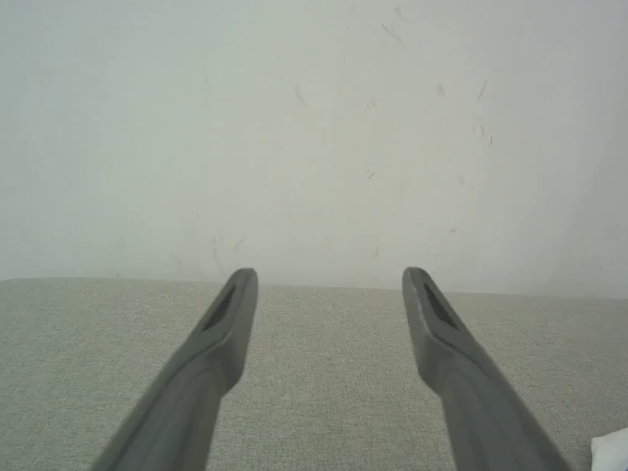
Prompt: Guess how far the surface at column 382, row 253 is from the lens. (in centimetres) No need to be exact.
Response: 63cm

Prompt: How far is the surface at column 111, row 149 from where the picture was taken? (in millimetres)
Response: 545mm

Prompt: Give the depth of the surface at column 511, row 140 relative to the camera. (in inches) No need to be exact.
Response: 22in

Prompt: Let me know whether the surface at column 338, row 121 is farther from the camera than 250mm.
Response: Yes

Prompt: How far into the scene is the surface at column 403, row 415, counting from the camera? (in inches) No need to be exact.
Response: 11in

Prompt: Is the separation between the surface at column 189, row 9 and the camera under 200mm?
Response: No

